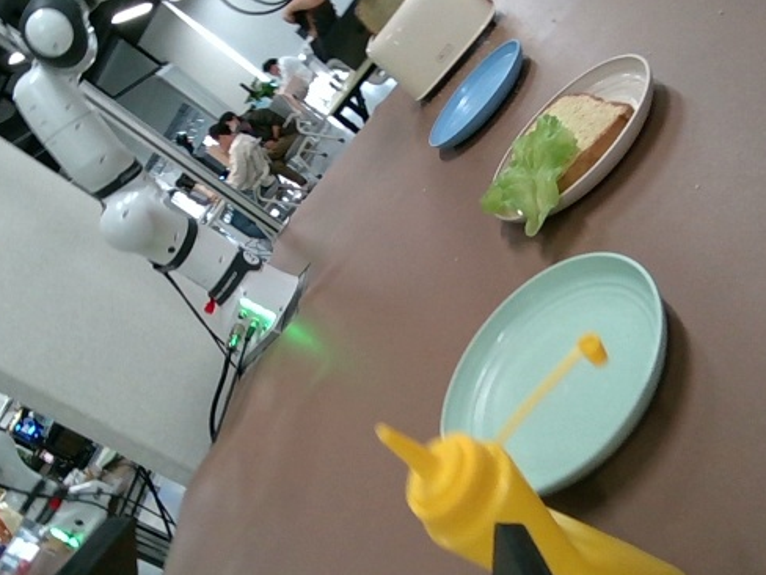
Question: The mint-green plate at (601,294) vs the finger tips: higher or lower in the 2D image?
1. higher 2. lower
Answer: 1

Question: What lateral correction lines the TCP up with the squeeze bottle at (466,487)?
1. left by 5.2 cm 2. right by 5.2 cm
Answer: 2

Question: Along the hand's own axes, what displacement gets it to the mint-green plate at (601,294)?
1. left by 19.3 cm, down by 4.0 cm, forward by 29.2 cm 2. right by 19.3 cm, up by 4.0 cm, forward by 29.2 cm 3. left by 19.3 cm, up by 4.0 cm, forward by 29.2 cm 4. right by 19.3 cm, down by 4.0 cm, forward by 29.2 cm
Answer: 2

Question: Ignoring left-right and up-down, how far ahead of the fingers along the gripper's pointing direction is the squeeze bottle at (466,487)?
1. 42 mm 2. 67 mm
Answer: 2

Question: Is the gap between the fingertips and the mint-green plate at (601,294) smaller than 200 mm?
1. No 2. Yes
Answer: 1

